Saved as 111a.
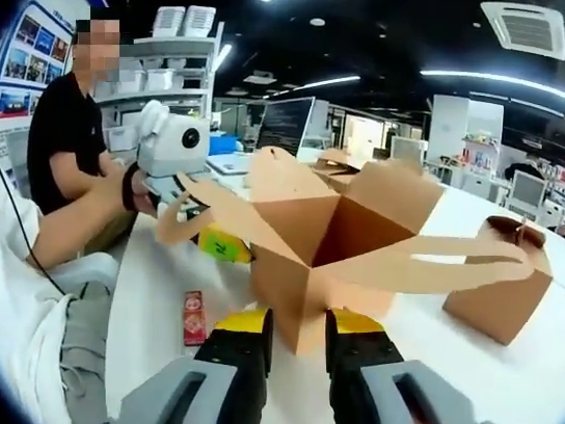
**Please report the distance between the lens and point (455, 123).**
3.39 m

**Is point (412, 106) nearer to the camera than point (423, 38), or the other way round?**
point (423, 38)

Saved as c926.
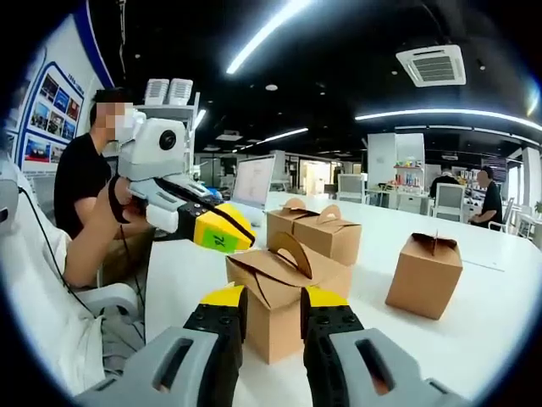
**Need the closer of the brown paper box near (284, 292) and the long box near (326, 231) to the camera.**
the brown paper box

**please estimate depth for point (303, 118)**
4.31 m

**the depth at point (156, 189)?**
0.15 m

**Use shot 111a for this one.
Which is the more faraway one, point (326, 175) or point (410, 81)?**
point (410, 81)

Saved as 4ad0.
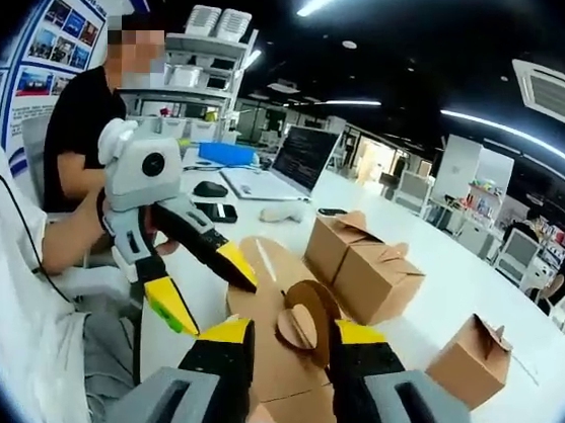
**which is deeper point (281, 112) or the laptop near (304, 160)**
point (281, 112)

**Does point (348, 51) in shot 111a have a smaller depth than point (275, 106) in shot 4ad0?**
yes

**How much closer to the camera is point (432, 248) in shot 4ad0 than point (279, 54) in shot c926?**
1.30 m

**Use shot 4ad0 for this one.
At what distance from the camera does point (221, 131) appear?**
2.01 m

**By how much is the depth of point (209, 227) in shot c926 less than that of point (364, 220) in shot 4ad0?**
0.22 m

